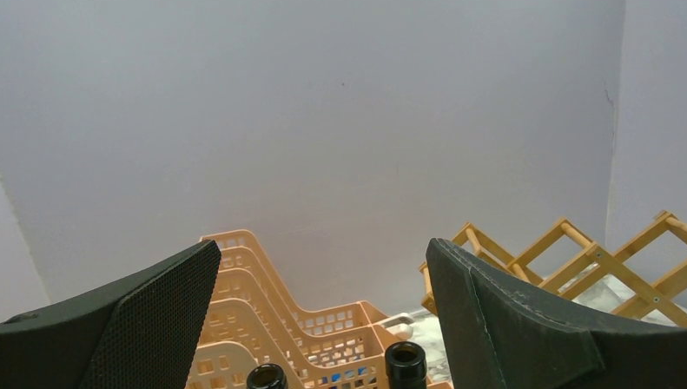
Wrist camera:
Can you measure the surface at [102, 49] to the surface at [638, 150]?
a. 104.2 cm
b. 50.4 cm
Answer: a
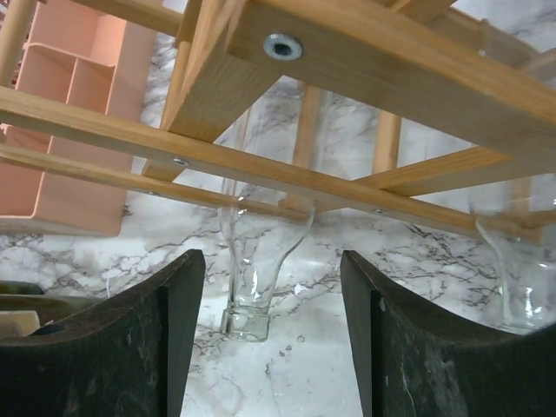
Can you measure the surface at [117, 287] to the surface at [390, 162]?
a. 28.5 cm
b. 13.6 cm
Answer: a
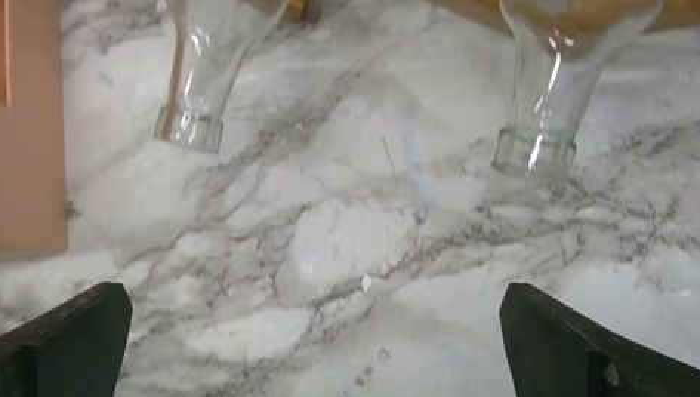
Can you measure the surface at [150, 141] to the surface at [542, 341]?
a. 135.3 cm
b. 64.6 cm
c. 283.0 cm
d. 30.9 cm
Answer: d
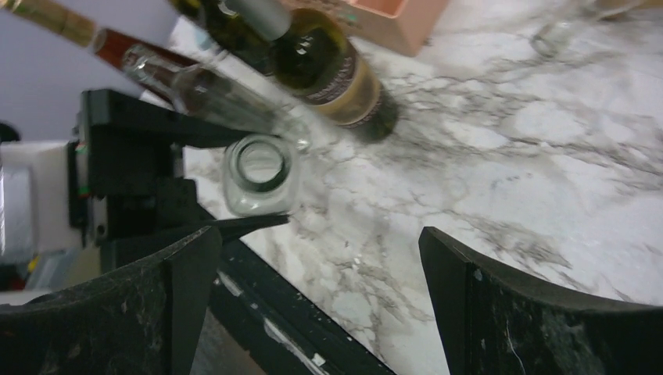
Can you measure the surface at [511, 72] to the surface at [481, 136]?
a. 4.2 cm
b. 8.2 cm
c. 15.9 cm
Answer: b
